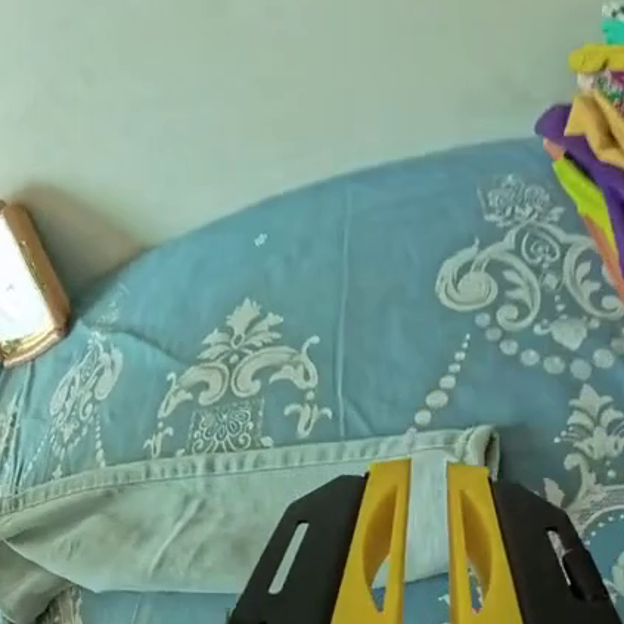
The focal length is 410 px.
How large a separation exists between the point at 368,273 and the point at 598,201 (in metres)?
0.271

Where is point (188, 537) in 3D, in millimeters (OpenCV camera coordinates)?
(-139, 214, 382)

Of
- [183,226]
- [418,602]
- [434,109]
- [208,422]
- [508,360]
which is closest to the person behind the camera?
[418,602]

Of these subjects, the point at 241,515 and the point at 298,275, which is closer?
the point at 241,515

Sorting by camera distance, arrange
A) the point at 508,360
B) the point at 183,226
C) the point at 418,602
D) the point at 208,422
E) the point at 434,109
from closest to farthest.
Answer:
the point at 418,602 → the point at 508,360 → the point at 208,422 → the point at 434,109 → the point at 183,226

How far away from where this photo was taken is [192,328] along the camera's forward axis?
2.075ft

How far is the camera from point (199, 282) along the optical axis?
710 millimetres

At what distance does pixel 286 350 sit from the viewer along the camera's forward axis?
49.5 cm

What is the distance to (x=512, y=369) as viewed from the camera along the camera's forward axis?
13.41 inches

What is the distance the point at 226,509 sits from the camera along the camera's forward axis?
38.2 cm

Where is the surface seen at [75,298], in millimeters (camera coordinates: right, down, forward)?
(-586, -75, 1016)

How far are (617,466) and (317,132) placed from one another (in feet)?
2.176

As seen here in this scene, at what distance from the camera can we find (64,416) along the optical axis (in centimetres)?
71.1

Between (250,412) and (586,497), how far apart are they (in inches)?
13.89

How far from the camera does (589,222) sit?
1.306ft

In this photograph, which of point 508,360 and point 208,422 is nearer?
point 508,360

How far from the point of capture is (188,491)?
1.399 ft

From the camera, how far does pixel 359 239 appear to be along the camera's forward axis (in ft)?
1.890

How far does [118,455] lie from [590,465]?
0.573 meters

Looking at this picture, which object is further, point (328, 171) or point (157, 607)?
point (328, 171)

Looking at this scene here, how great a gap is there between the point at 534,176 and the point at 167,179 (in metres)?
0.637

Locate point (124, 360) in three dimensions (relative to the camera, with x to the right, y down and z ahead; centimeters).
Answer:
(-31.5, 6.0, 69.2)

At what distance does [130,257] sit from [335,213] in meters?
0.546
